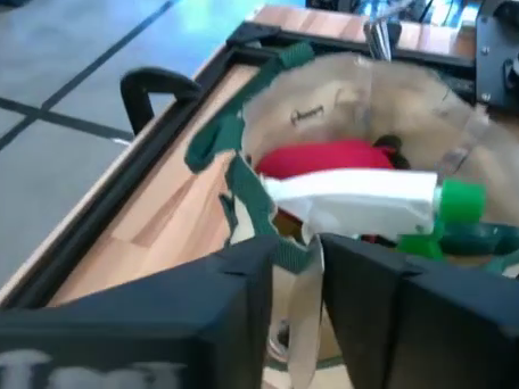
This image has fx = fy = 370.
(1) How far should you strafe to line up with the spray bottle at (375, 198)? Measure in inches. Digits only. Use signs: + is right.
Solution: 1.3
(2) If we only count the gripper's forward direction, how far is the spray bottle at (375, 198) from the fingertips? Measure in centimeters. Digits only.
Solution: 3.6
